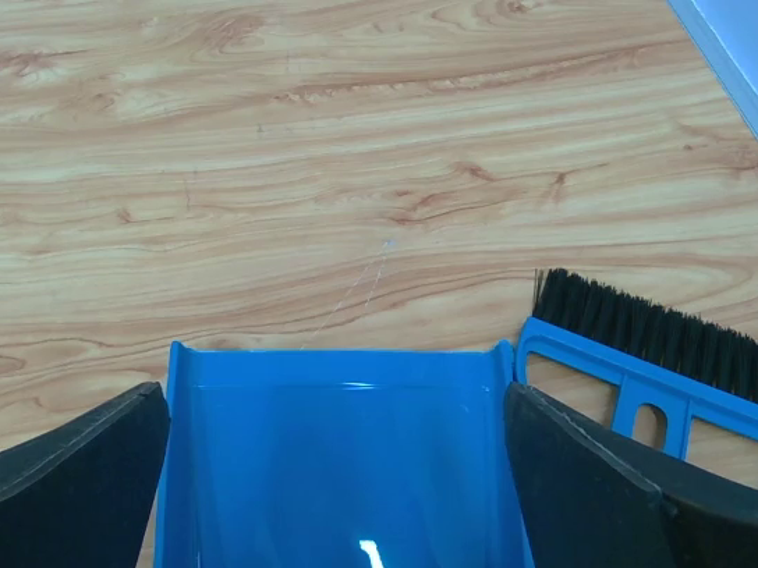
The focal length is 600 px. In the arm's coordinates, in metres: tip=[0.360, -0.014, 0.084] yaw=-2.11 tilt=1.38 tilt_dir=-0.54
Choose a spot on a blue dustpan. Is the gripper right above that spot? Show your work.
Blue dustpan: pixel (344, 560)
Where the gripper would land: (324, 478)
Gap right in the image ≈ 0.006 m
Gap up in the image ≈ -0.026 m
Image right, in the arm's axes = (cos(yaw), sin(yaw)) = (cos(-2.11), sin(-2.11)) = (-0.513, -0.858)
Image up, in the arm's axes = (-sin(yaw), cos(yaw)) = (0.858, -0.513)
Move = gap right · image right + gap up · image up = 0.006 · (-0.513, -0.858) + (-0.026) · (0.858, -0.513) = (-0.025, 0.008) m
New position = tip + move = (0.360, -0.014) + (-0.025, 0.008) = (0.335, -0.006) m
Length of the move = √((-0.025)² + 0.008²) = 0.026 m
Lined up (within 0.02 m)? 0.026 ≥ 0.02, so no
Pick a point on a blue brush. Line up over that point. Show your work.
Blue brush: pixel (684, 365)
Where the gripper would land: (324, 478)
Gap right in the image ≈ 0.137 m
Gap up in the image ≈ 0.042 m
Image right, in the arm's axes = (cos(yaw), sin(yaw)) = (cos(-2.11), sin(-2.11)) = (-0.513, -0.858)
Image up, in the arm's axes = (-sin(yaw), cos(yaw)) = (0.858, -0.513)
Move = gap right · image right + gap up · image up = 0.137 · (-0.513, -0.858) + 0.042 · (0.858, -0.513) = (-0.034, -0.139) m
New position = tip + move = (0.360, -0.014) + (-0.034, -0.139) = (0.326, -0.153) m
Length of the move = √((-0.034)² + (-0.139)²) = 0.143 m
Lined up to begin with (within 0.02 m)? 0.143 ≥ 0.02, so no
